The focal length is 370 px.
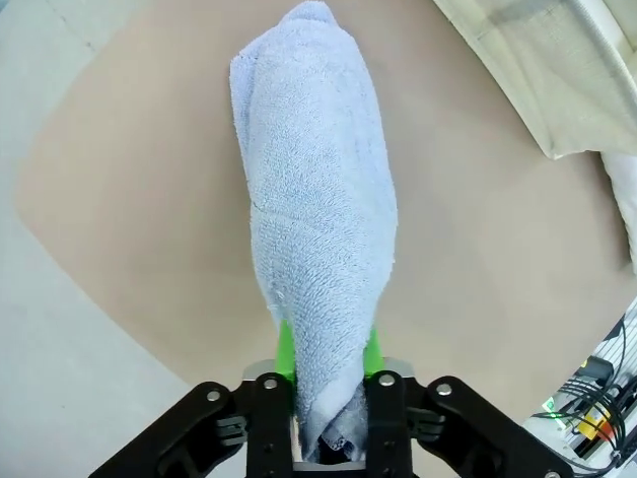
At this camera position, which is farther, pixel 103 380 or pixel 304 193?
pixel 103 380

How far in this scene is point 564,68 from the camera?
189 millimetres

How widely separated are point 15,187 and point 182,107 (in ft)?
0.555

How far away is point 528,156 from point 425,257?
135mm

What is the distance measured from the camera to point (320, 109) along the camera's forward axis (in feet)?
0.555

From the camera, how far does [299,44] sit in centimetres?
19.1

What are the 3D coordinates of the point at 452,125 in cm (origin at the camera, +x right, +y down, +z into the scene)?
(10.8, -9.2, 27.4)

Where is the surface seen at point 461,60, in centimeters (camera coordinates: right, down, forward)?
(11.6, -14.6, 26.0)

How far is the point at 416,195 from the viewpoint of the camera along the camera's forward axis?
0.285 meters

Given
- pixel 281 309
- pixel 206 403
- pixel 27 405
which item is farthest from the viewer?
pixel 27 405

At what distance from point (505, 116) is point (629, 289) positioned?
311mm

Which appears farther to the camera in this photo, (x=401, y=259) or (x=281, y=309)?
(x=401, y=259)

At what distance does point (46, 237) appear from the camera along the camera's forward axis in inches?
9.94

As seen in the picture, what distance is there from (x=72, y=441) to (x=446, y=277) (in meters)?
0.440

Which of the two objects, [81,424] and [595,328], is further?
[595,328]

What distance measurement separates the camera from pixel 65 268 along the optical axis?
26.1 centimetres

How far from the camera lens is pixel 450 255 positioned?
302mm

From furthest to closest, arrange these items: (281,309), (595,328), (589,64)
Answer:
1. (595,328)
2. (589,64)
3. (281,309)

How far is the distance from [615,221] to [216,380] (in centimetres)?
45.5

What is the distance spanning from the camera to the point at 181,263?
0.274 meters

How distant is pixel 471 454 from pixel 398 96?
0.246 m

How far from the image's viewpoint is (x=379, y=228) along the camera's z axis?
154mm

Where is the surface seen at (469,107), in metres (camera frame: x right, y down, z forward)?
(0.123, -0.108, 0.271)
